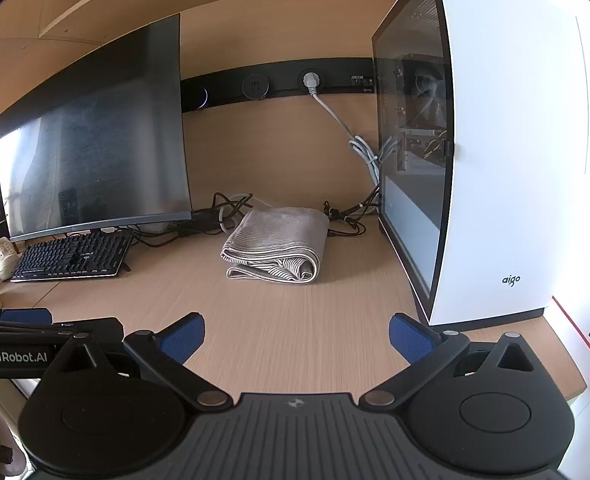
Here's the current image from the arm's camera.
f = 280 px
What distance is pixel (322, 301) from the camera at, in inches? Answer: The camera is 15.6 in from pixel (322, 301).
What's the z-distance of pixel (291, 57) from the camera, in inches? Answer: That's 21.5 in.
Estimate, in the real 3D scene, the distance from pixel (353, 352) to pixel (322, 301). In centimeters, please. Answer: Somewhere around 10.6 cm.
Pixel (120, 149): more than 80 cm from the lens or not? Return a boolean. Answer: false
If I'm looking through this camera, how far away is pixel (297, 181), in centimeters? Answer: It's roughly 66.5 cm from the lens.
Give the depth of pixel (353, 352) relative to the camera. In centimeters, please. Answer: 30.1 cm, roughly.
